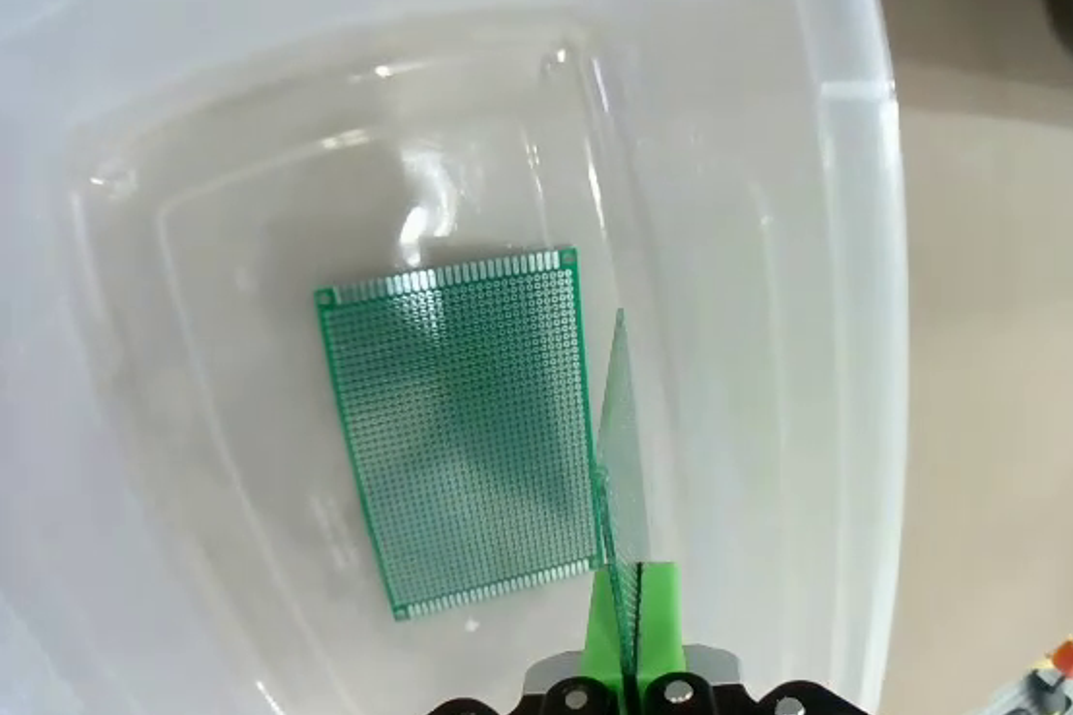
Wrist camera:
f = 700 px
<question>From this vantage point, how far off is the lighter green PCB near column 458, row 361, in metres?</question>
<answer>0.217</answer>
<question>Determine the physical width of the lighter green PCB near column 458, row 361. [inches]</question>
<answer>3.2</answer>
